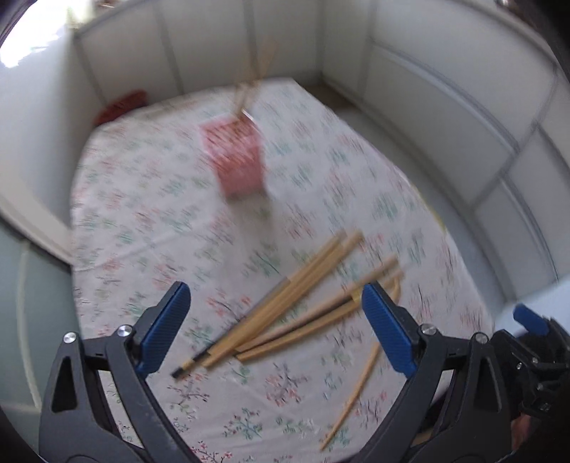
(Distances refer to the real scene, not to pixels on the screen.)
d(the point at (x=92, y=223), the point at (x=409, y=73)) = 1061 mm.
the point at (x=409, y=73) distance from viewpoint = 563 mm.
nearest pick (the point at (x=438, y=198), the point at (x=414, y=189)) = The point at (x=414, y=189).
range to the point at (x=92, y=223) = 318 mm.
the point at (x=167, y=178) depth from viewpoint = 367 mm.
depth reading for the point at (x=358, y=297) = 241 mm.
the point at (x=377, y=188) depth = 323 mm.
